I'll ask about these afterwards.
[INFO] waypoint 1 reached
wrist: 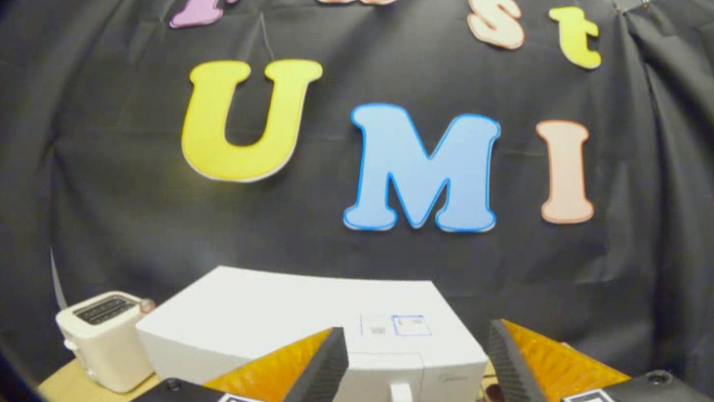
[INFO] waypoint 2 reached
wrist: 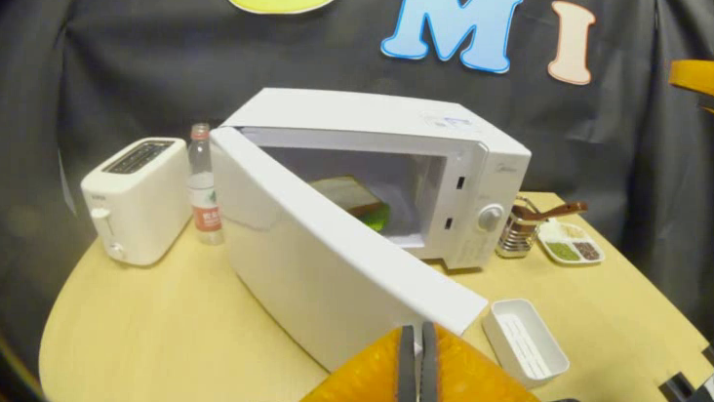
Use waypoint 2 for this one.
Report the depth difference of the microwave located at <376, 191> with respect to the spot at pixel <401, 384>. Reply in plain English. by 54.5cm
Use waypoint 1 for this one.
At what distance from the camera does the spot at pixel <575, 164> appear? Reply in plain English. It's 67.0cm away.
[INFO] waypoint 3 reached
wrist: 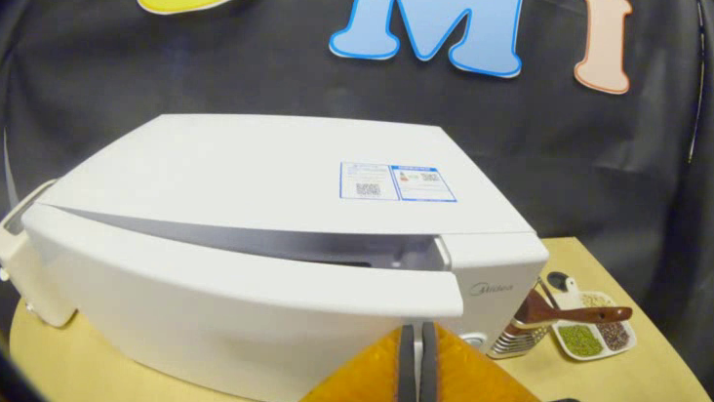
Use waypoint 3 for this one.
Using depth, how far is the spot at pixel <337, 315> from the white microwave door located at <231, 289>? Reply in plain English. About 5.5cm.
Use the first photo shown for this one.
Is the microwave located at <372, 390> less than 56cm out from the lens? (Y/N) Y.
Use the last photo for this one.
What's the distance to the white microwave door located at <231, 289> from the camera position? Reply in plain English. Its depth is about 14.4cm.
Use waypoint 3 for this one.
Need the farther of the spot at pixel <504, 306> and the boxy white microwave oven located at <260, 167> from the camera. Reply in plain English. My answer is the boxy white microwave oven located at <260, 167>.
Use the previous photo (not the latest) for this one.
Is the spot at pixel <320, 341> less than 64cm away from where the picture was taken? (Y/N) Y.
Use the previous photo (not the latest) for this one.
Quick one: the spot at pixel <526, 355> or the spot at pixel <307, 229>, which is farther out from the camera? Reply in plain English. The spot at pixel <526, 355> lies farther out.
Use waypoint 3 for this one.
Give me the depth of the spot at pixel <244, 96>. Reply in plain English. Somewhere near 49.6cm.
